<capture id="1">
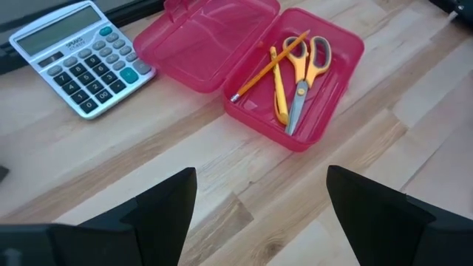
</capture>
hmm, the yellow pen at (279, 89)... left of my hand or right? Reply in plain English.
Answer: Right for the yellow pen at (279, 89).
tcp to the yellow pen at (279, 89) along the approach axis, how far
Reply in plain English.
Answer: Around 24.1 cm forward.
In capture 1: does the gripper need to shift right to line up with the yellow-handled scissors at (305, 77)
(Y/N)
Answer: Y
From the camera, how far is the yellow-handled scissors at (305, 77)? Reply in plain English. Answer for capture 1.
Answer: Roughly 35.9 cm.
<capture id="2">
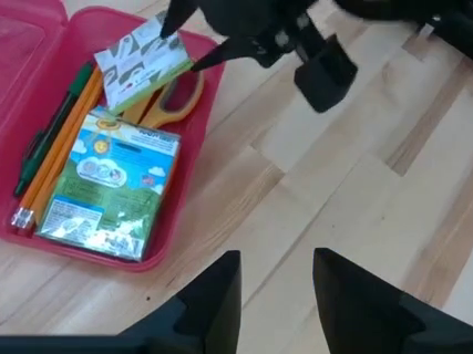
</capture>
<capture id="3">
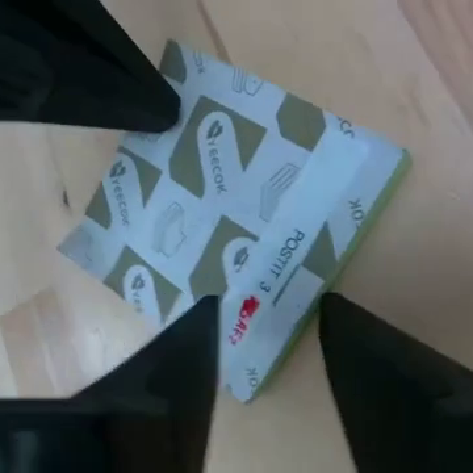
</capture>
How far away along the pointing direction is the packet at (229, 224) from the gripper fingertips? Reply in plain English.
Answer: 1.5 cm forward.
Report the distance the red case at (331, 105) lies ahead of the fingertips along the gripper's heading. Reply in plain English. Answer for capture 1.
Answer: 24.6 cm or so.
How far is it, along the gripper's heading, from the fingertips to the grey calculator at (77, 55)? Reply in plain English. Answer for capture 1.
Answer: Looks like 23.9 cm.
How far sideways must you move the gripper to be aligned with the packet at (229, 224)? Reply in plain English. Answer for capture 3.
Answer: Probably 1.0 cm left.
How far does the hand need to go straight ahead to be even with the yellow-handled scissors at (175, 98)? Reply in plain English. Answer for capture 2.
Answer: Looks like 24.1 cm.
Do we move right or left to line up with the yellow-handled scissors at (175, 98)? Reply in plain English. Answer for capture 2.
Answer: Left!
